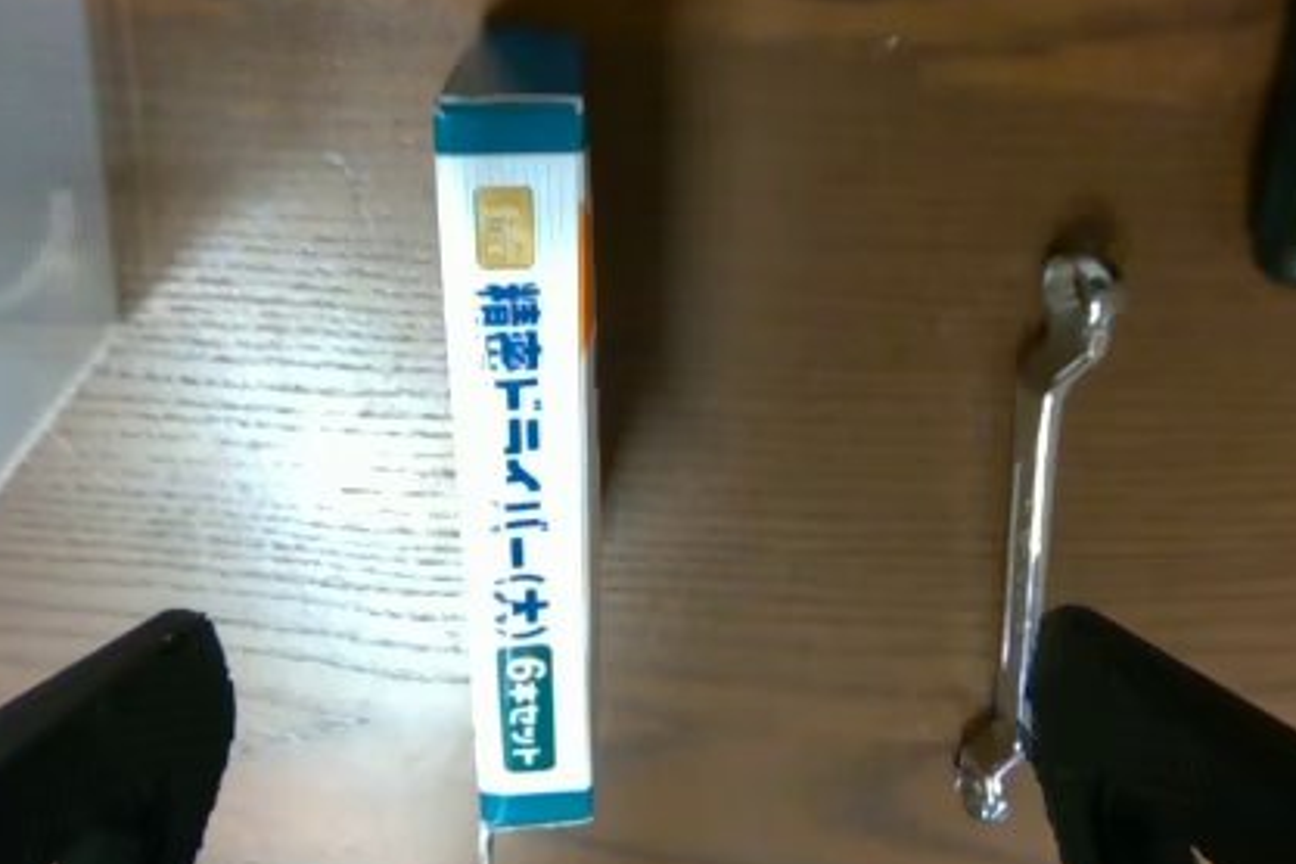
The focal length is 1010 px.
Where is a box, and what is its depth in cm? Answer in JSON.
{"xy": [511, 144], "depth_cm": 13.4}
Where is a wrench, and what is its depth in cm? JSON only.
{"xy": [1076, 281], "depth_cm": 22.5}
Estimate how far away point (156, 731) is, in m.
0.083
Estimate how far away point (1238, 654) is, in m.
0.271
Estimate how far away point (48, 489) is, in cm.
23.9
